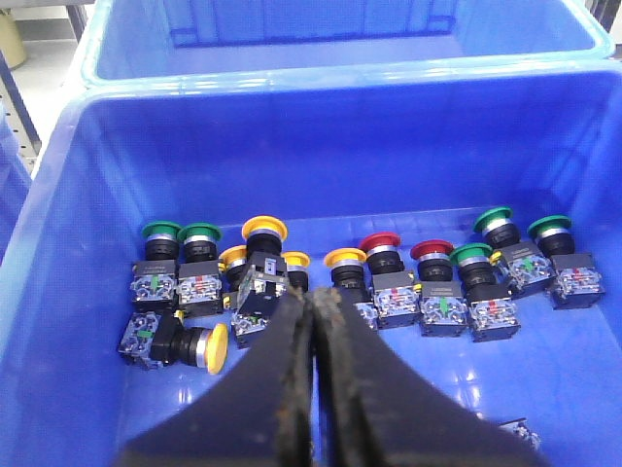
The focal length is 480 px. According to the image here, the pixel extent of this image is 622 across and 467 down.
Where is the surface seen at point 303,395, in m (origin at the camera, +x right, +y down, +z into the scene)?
(-0.001, 0.031, 0.082)

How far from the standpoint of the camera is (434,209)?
478 mm

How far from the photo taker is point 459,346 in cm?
39.2

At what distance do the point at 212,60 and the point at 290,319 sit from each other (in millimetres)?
610

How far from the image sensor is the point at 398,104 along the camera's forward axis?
0.368m

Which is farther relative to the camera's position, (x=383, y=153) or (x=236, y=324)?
(x=383, y=153)

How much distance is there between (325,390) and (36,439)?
0.733ft

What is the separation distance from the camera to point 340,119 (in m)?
0.373

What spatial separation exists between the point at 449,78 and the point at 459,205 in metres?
0.157

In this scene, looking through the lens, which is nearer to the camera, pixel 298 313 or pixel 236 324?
pixel 298 313

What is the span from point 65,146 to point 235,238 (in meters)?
0.182

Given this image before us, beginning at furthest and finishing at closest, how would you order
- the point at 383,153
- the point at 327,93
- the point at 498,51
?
the point at 498,51
the point at 383,153
the point at 327,93

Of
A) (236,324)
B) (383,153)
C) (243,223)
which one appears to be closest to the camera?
(236,324)

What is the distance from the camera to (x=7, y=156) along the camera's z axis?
1.101ft

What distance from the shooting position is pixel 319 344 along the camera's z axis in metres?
0.105

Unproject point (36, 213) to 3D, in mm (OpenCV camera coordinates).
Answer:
(-156, 1, 273)

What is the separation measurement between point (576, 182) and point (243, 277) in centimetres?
30.7

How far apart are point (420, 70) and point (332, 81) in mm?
67

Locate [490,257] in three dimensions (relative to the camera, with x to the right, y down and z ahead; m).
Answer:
(0.157, 0.040, 0.420)

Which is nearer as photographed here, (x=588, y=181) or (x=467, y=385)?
(x=467, y=385)

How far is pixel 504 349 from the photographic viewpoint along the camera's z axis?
39.0cm

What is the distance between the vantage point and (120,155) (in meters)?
0.373

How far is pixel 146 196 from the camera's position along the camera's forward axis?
0.415 metres
